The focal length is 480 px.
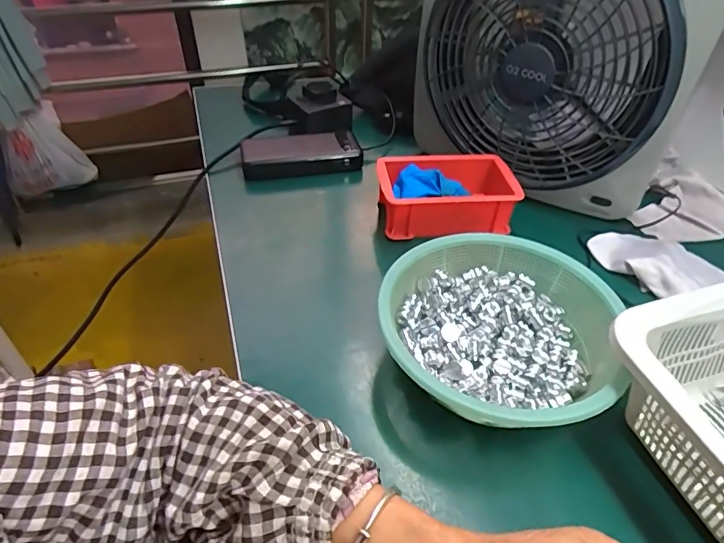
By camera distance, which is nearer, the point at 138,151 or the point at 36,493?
the point at 36,493

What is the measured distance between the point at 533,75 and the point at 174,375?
449 millimetres

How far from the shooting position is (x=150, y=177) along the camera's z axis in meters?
1.917

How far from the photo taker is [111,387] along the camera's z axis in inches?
11.38

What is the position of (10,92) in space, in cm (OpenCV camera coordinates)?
(-108.3, -55.1, 147.2)

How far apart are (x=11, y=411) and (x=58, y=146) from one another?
1702mm

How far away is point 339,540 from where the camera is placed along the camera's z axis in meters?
0.251

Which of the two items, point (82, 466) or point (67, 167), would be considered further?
point (67, 167)

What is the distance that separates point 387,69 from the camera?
2.469ft

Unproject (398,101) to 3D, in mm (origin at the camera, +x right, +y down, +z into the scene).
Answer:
(63, -292, 820)

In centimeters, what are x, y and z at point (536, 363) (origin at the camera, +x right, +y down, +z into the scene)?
(14.3, 7.5, 39.0)

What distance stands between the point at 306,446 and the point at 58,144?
1767 mm

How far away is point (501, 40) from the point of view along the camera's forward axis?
0.528m

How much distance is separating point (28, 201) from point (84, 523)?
195.1 centimetres

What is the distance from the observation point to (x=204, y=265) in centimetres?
194.0

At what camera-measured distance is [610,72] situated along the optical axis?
18.75 inches

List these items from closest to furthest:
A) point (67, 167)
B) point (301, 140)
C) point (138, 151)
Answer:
point (301, 140) → point (67, 167) → point (138, 151)

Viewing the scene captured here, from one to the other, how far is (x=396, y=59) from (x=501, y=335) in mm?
513

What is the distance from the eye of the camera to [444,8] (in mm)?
546

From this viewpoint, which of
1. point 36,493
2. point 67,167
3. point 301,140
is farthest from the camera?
point 67,167

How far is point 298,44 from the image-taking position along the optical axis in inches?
68.69

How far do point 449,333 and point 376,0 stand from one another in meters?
1.627
